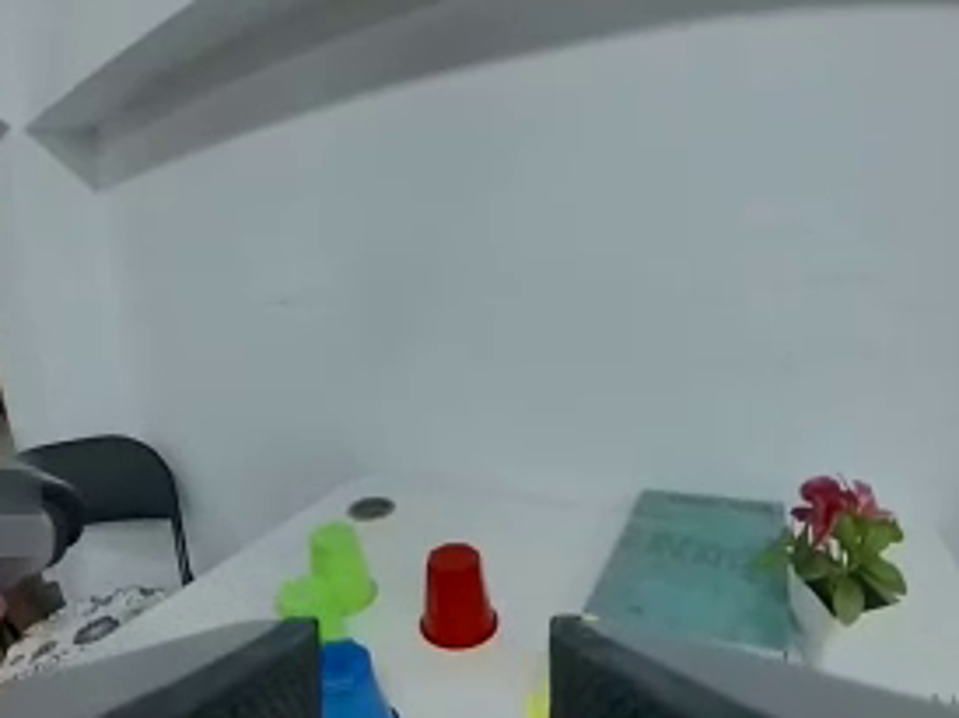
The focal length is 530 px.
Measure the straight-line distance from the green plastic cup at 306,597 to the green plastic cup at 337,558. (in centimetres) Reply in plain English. I'd say 8.5 cm.
